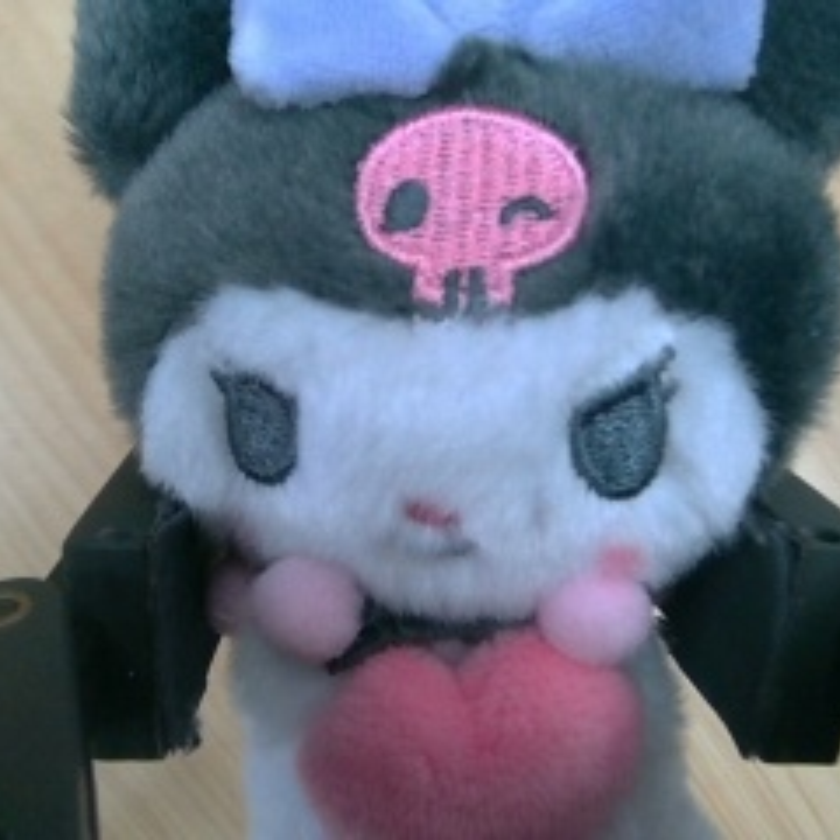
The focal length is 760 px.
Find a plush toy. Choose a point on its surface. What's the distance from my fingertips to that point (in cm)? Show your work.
Where the fingertips would meet: pixel (426, 463), depth ≈ 11.2 cm
Plush toy: pixel (477, 267), depth ≈ 6.4 cm
Ahead = object depth − fingertip depth = 6.4 − 11.2 = -4.8 cm
Right of the fingertips ≈ 0.1 cm
Down from the fingertips ≈ -1.9 cm
Straight-line distance = √(ahead² + right² + down²) = √((-4.8)² + 0.1² + (-1.9)²) = 5.2 cm
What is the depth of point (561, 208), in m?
0.063
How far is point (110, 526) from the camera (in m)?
0.074
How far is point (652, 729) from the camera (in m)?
0.073
